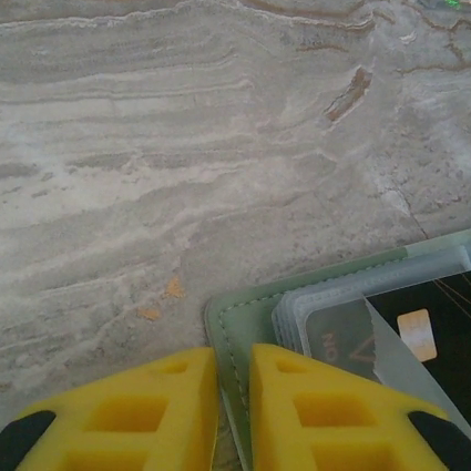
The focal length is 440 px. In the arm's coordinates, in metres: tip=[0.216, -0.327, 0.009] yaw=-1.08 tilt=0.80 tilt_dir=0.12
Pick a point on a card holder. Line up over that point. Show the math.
Card holder: at (228, 321)
Spot straight below the gripper: (226, 368)
Gap right in the image ≈ 0.001 m
Gap up in the image ≈ 0.010 m
Image right, in the arm's axes = (cos(yaw), sin(yaw)) = (cos(-1.08), sin(-1.08)) = (0.471, -0.882)
Image up, in the arm's axes = (-sin(yaw), cos(yaw)) = (0.882, 0.471)
Move = gap right × image right + gap up × image up = 0.001 × (0.471, -0.882) + 0.010 × (0.882, 0.471) = (0.009, 0.004) m
Target = tip + move = (0.216, -0.327) + (0.009, 0.004) = (0.225, -0.323) m
Length of the move = √(0.009² + 0.004²) = 0.010 m
Lined up already (within 0.02 m)? 0.010 < 0.02, so yes
